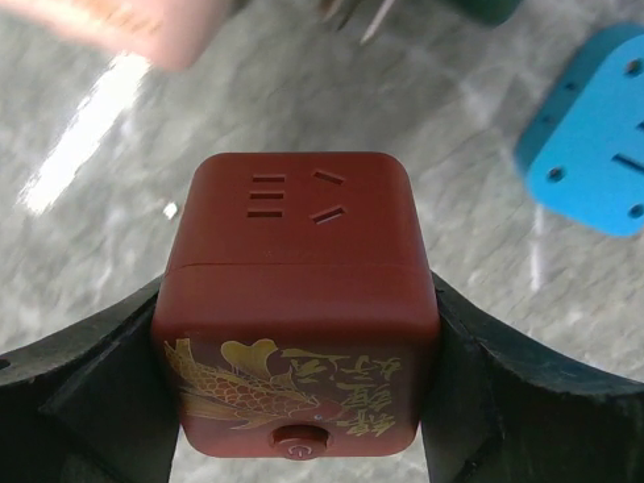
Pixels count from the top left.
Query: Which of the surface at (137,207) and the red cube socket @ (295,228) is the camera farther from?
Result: surface at (137,207)
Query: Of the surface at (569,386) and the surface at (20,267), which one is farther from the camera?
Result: surface at (20,267)
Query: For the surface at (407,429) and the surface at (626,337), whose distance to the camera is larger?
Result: surface at (626,337)
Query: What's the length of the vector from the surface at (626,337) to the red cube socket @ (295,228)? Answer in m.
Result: 0.201
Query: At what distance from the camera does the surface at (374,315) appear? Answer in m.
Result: 0.095
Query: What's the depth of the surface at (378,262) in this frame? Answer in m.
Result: 0.104
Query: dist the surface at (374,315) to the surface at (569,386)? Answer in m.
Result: 0.039
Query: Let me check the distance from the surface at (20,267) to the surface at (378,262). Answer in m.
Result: 0.174
